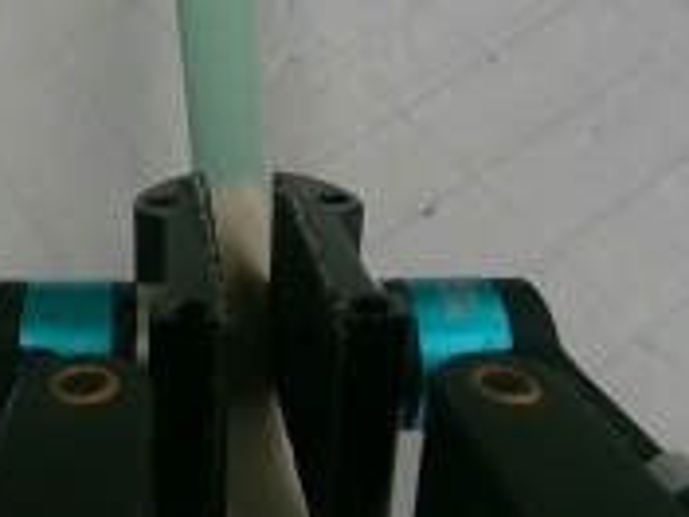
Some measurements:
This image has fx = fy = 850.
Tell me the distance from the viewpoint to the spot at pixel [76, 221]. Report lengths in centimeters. 15.2 cm.
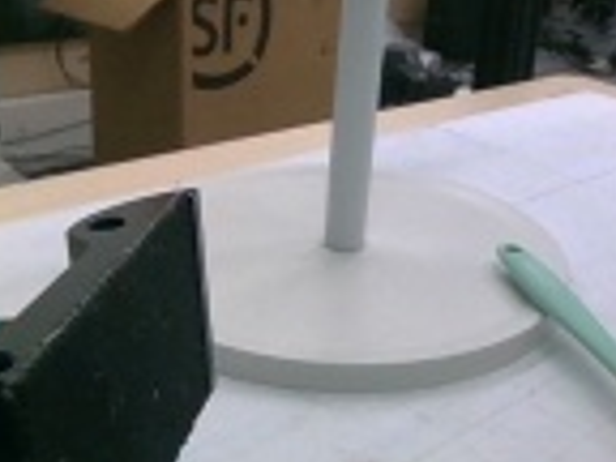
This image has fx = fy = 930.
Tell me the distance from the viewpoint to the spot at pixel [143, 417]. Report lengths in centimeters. 8.5 cm.
